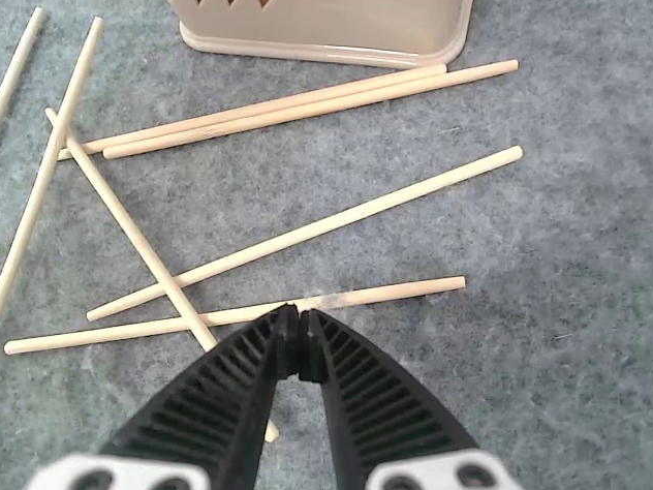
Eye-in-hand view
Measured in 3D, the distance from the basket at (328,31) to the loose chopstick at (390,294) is 0.121 metres.
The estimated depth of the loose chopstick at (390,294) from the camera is 0.182 metres.
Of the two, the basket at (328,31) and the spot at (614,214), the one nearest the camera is the spot at (614,214).
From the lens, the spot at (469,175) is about 0.193 metres away.
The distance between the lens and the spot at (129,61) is 0.248 metres.
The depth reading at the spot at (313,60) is 0.225 metres.
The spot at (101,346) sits 0.200 metres from the camera.
